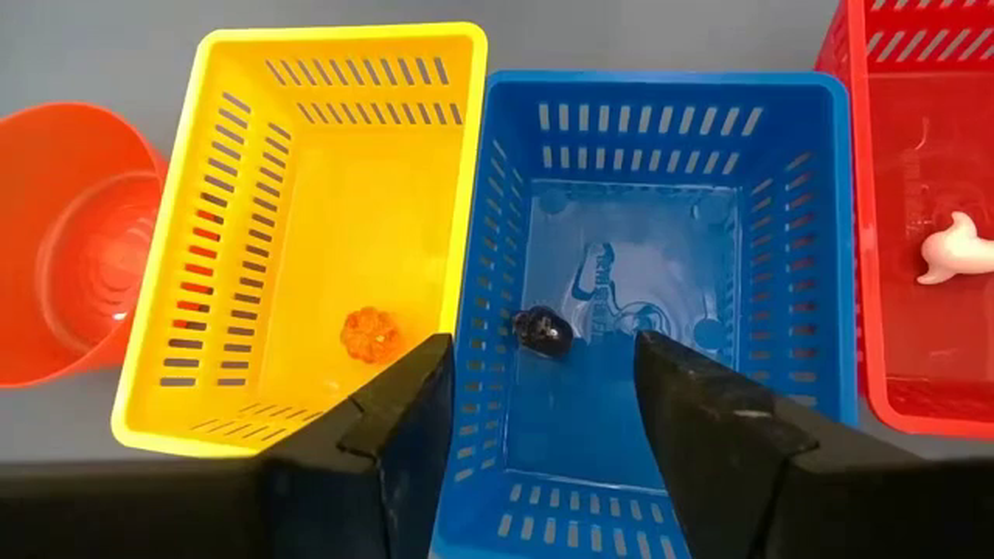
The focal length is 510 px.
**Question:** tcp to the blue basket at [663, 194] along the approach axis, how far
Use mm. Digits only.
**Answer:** 112

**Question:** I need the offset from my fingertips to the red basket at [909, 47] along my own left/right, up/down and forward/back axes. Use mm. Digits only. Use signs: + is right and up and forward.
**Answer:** [+145, +71, +112]

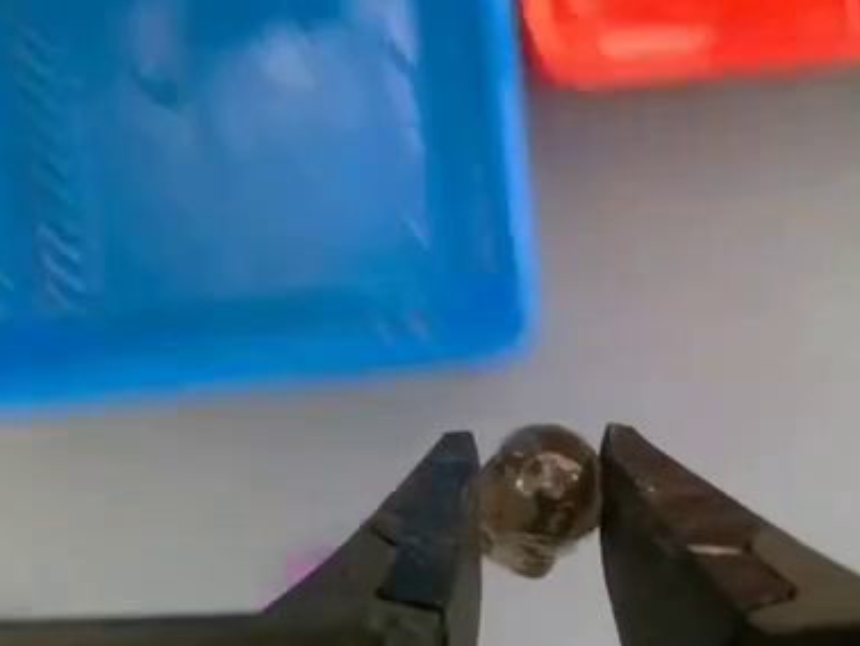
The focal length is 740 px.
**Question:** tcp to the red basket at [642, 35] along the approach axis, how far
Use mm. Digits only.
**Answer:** 50

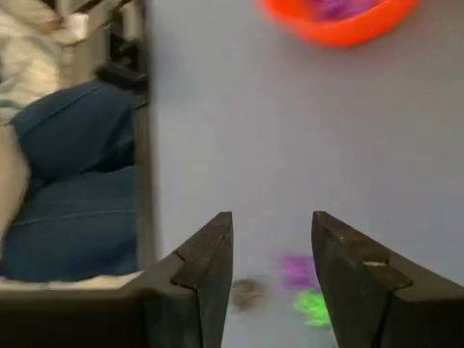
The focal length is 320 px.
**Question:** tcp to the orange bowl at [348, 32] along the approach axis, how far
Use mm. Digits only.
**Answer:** 116

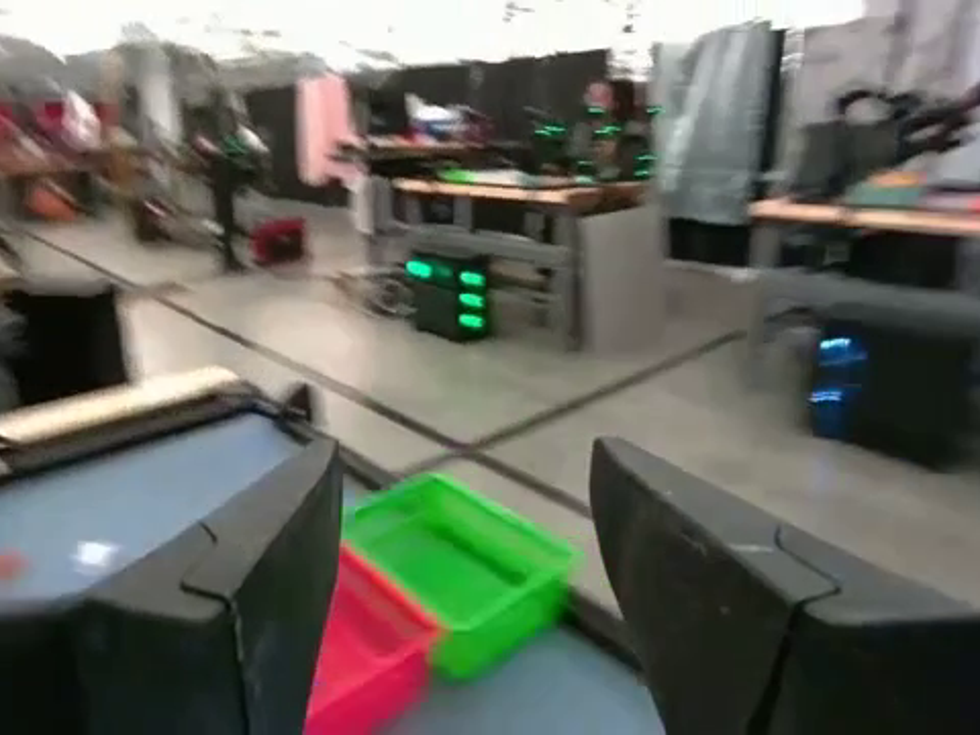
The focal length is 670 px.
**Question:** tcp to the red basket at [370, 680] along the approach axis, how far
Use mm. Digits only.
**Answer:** 174

